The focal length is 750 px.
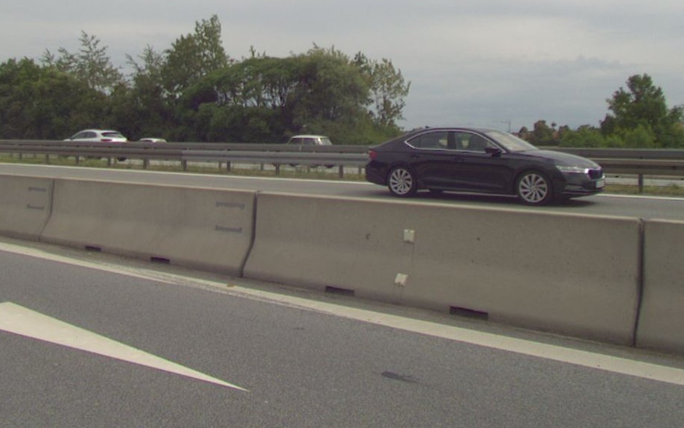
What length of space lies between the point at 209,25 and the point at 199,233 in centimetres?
6057

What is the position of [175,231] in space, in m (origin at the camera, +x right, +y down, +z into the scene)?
(-1.82, 0.20, 8.08)

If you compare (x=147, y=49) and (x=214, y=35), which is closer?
(x=214, y=35)

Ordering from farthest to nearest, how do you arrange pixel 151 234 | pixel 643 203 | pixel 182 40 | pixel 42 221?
pixel 182 40
pixel 643 203
pixel 42 221
pixel 151 234

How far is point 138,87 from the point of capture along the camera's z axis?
243 feet

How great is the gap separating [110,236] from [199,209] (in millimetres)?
1362

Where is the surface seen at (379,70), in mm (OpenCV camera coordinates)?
(2998, -11227, 60994)

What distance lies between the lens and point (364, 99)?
56.7 m

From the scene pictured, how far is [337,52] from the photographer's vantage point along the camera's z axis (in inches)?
2380

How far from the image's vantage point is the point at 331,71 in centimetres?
5542

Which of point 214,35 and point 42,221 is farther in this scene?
point 214,35

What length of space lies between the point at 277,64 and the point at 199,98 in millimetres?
9627

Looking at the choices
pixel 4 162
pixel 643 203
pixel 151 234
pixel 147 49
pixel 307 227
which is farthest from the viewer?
pixel 147 49

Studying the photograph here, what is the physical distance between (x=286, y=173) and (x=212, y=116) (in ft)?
135

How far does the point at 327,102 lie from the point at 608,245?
50.1 metres

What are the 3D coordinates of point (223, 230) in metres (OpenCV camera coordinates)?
(-1.24, 0.17, 7.72)

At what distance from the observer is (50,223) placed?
9301mm

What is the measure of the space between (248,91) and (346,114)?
748cm

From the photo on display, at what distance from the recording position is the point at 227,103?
202ft

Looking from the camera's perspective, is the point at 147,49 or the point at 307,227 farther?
the point at 147,49

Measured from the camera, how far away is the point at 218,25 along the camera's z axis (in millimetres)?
65692

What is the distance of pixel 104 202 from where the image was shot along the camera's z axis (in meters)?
8.80

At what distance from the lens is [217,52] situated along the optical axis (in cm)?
6404
